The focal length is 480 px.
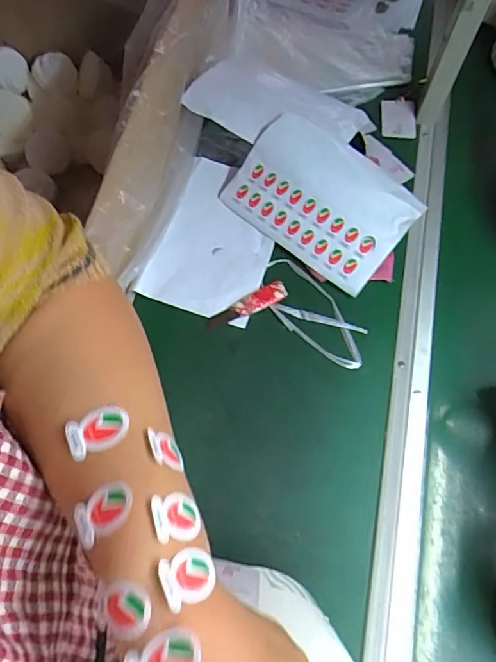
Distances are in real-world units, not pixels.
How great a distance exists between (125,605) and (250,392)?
1.198ft

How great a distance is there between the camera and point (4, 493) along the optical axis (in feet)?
0.745

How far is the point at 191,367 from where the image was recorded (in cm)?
56.6

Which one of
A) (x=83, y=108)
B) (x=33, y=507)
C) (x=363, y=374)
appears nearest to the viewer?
(x=33, y=507)

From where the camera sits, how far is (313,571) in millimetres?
465

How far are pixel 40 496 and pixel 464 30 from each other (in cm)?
71.3

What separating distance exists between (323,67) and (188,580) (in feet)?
2.621

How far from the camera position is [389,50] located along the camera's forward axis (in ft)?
2.674

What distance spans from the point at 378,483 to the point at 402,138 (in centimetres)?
52.0

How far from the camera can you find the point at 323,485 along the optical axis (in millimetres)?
504

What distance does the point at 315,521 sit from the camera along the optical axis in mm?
485

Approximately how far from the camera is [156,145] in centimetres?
59.3

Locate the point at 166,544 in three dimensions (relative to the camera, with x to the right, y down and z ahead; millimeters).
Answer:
(-36, 94, 209)

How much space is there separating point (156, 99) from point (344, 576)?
0.590 metres

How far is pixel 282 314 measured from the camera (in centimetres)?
58.9

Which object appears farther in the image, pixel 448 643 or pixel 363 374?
pixel 363 374

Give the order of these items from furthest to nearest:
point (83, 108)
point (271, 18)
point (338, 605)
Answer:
1. point (83, 108)
2. point (271, 18)
3. point (338, 605)

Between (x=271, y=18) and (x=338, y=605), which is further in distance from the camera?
(x=271, y=18)

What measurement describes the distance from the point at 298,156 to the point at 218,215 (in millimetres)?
131

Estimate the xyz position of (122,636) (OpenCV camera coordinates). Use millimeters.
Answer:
(-51, 124, 194)

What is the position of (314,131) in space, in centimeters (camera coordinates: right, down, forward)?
(9.3, -27.8, 66.6)

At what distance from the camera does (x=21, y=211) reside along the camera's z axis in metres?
0.257

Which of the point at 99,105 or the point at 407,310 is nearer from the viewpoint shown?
the point at 407,310
